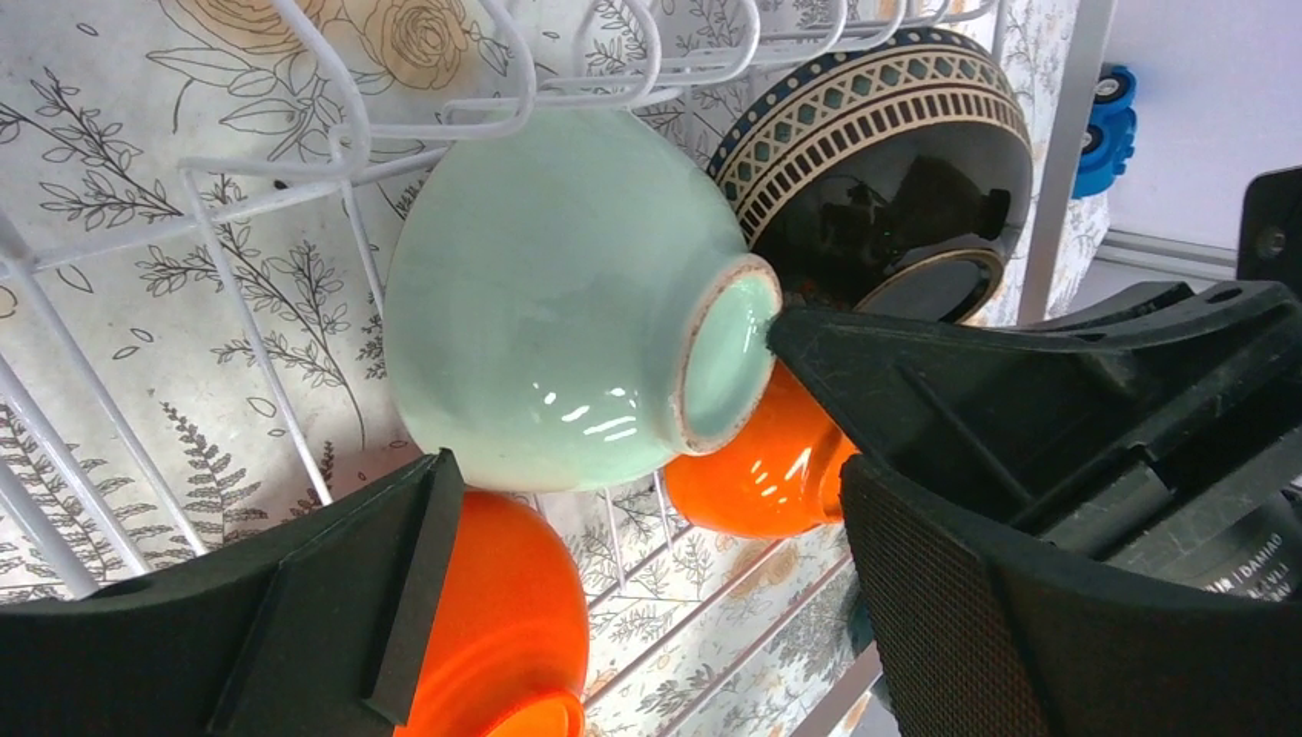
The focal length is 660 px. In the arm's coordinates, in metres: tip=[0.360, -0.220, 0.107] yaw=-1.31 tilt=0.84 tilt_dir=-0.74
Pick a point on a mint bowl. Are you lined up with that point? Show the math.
Mint bowl: pixel (555, 307)
Where the gripper would land if lowered vertically: (600, 432)
Error right in the picture ≈ -0.003 m
Error up in the picture ≈ 0.030 m
Picture right, in the arm's axes = (cos(yaw), sin(yaw)) = (cos(-1.31), sin(-1.31)) = (0.258, -0.966)
Picture up, in the arm's axes = (-sin(yaw), cos(yaw)) = (0.966, 0.258)
Move = error right * picture right + error up * picture up = -0.003 * (0.258, -0.966) + 0.030 * (0.966, 0.258) = (0.028, 0.011) m
Target = tip + move = (0.360, -0.220) + (0.028, 0.011) = (0.388, -0.209) m
Distance to move = sqrt(0.028^2 + 0.011^2) = 0.030 m
Lined up (within 0.02 m)? 0.030 >= 0.02, so no
